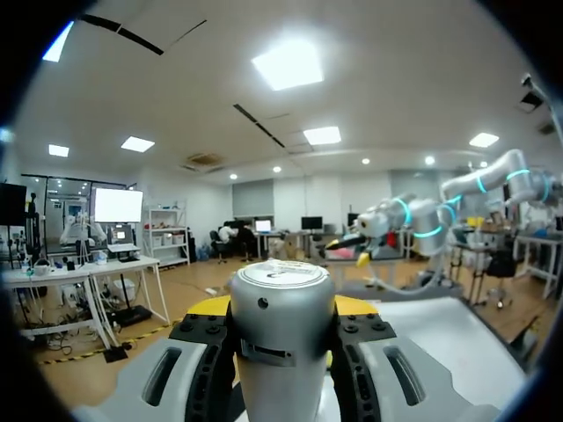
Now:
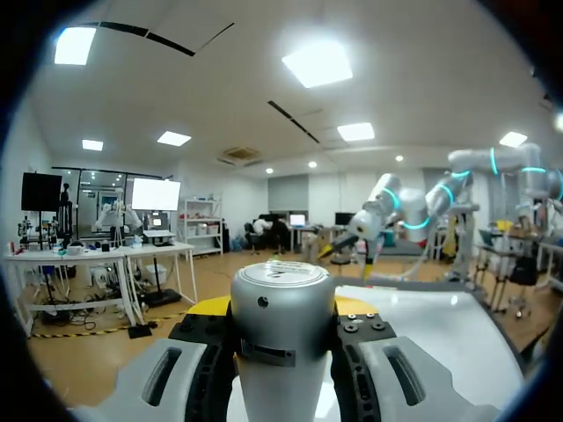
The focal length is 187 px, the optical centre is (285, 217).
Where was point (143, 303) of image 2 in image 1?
[115, 323]
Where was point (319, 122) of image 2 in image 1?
[286, 126]
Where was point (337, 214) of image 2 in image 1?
[303, 219]
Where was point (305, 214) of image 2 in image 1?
[271, 220]
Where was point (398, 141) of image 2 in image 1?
[365, 145]
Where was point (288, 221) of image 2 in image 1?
[253, 228]
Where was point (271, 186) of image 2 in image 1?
[235, 192]
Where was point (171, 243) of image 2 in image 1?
[137, 258]
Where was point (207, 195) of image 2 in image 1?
[171, 203]
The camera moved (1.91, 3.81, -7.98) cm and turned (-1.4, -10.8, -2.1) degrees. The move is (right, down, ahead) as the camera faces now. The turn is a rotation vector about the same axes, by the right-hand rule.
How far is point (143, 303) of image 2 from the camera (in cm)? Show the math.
Same point in image 1: (115, 323)
Lens distortion: too large to triangulate
Depth ≈ 154.1 cm
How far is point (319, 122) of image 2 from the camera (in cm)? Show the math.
Same point in image 1: (286, 126)
Lens distortion: too large to triangulate
Depth ≈ 281.2 cm
